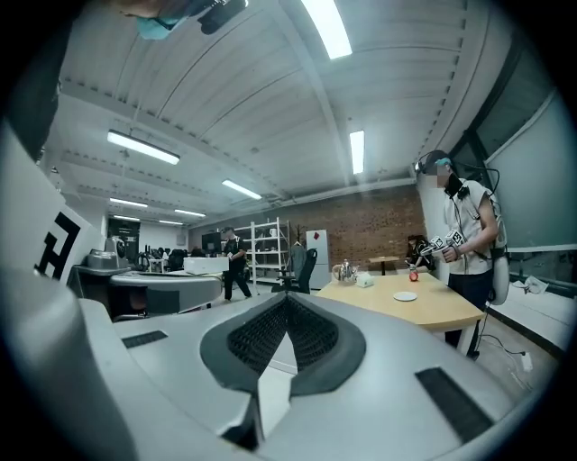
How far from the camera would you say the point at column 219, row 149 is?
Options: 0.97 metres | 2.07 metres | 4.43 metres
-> 2.07 metres
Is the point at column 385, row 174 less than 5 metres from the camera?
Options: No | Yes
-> Yes
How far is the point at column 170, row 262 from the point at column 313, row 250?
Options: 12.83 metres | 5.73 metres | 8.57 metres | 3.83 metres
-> 3.83 metres
